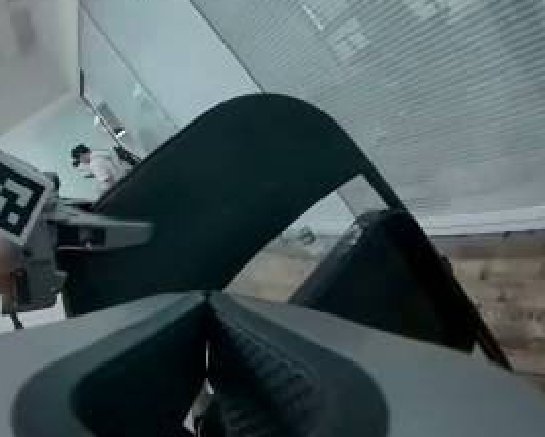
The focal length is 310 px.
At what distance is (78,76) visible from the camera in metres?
3.038

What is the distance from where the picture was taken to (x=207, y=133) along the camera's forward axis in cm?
38.6

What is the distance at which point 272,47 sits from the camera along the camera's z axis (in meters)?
1.200

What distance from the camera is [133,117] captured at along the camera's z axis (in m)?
2.842

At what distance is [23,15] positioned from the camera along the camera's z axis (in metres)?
2.405

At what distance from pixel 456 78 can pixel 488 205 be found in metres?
0.566

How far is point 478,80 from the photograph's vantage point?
83.4cm

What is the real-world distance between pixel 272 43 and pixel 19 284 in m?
1.267

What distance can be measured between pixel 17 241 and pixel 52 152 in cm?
412.9

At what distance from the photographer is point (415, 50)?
87.7 centimetres

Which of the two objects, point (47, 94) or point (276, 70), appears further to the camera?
point (47, 94)

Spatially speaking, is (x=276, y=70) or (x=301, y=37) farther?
(x=276, y=70)

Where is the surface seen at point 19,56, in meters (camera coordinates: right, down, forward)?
(-3.460, -2.095, 2.941)

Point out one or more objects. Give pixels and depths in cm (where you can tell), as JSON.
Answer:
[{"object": "seat", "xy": [399, 280]}, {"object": "backrest", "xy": [243, 166], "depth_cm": 40.8}]

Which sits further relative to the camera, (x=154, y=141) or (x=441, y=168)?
(x=154, y=141)

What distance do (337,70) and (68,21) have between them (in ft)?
9.013

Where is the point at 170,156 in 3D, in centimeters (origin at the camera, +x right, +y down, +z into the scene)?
(-12.9, -7.7, 37.0)

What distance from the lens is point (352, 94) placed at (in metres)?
1.165
